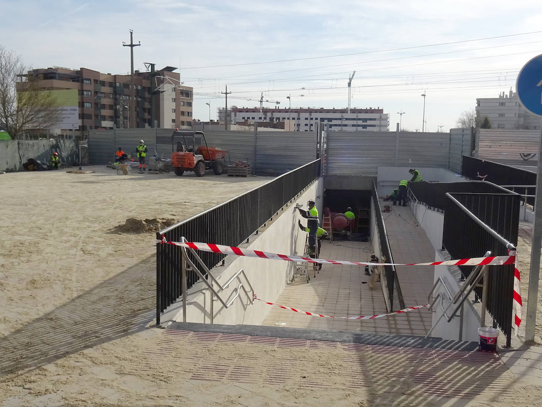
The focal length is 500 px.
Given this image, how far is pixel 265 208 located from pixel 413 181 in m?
11.0

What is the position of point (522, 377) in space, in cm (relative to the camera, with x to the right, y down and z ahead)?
(205, 142, 409)

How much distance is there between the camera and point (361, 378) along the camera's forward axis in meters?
4.07

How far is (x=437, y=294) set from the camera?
25.8ft

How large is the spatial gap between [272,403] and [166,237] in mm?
2386

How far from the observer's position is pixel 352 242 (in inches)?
845

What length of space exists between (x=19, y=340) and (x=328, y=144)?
23.1 meters

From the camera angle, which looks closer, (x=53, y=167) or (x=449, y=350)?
(x=449, y=350)

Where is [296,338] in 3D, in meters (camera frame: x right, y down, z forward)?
(0.25, 1.35, 5.02)

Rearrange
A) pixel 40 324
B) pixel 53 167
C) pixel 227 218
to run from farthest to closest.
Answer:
pixel 53 167 → pixel 227 218 → pixel 40 324

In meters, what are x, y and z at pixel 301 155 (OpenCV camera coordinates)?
(1.62, -2.51, 26.43)

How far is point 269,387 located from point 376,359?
3.66 feet

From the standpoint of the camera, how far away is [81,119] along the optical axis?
78.1 m

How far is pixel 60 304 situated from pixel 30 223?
18.7 ft

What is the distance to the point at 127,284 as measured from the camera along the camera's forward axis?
6847 millimetres

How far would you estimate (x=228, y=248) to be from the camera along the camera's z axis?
5803 mm

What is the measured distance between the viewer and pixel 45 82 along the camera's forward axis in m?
73.8

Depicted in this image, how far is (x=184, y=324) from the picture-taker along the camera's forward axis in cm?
528

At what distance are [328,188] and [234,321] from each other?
63.8 feet

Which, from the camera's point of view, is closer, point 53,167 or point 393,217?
point 393,217

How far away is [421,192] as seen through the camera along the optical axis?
56.7 ft

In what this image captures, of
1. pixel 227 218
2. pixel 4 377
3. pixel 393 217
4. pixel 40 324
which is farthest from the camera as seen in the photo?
pixel 393 217

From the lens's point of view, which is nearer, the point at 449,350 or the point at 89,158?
the point at 449,350
